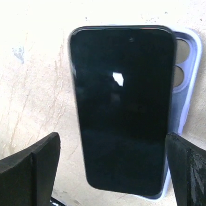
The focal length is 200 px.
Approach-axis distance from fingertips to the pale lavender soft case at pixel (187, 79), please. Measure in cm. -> 2.9
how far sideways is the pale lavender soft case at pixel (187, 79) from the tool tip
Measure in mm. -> right: 53
